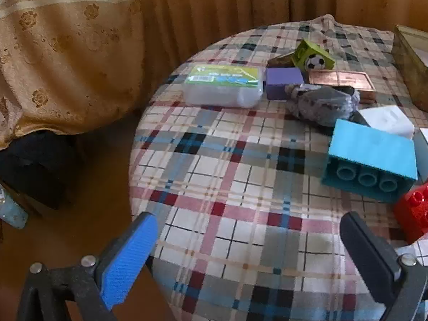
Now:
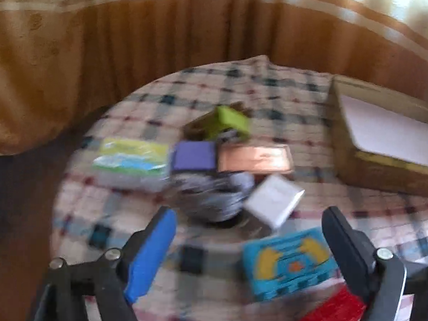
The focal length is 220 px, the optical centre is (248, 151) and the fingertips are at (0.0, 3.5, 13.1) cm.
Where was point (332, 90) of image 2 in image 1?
[397, 37]
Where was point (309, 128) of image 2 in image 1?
[382, 68]
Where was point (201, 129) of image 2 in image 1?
[286, 61]
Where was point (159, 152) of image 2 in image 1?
[251, 73]
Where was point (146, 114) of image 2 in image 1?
[229, 56]
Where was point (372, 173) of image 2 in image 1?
out of view
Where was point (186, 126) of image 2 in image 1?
[271, 61]
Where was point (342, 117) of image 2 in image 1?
[410, 52]
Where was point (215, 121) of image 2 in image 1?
[302, 48]
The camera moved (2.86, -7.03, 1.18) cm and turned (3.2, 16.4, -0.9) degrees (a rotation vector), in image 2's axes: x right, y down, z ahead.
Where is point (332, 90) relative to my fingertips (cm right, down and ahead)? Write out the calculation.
Match in image 1: (397, 37)
Lens distortion: too large to triangulate
Depth ≈ 32.0 cm
Right of the camera ≈ 13.2 cm
Down from the camera ≈ -9.6 cm
Offset = (right, down, depth) − fingertips = (13.2, -9.6, 32.0) − (0.0, 3.5, 13.1) = (13.2, -13.1, 18.9) cm
Between the fingers? no
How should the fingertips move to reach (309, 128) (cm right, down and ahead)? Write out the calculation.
Match in image 1: (382, 68)
Lens distortion: too large to triangulate
Depth ≈ 30.4 cm
Right of the camera ≈ 8.7 cm
Down from the camera ≈ -3.3 cm
Offset = (right, down, depth) − fingertips = (8.7, -3.3, 30.4) − (0.0, 3.5, 13.1) = (8.7, -6.8, 17.3) cm
Between the fingers? no
